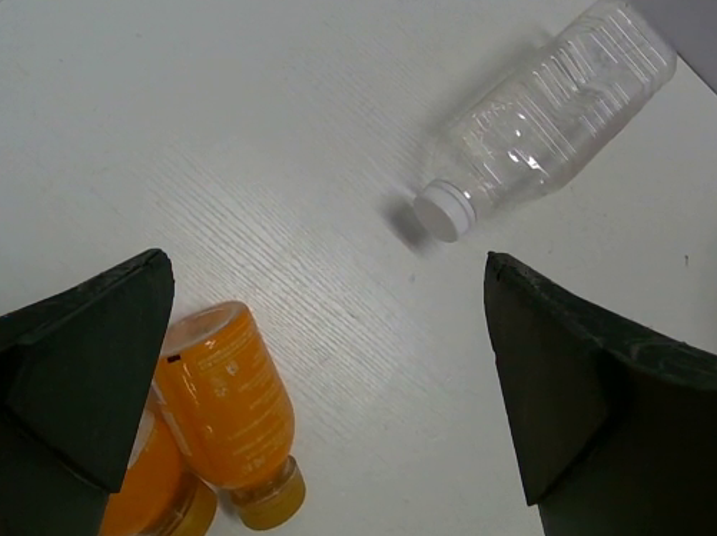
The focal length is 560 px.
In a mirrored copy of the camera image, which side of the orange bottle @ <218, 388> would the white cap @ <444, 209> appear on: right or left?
left
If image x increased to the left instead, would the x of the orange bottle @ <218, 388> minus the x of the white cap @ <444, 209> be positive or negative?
positive
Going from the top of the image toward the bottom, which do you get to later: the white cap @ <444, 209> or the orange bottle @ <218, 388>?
the orange bottle
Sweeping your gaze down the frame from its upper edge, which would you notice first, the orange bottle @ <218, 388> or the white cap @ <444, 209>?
the white cap
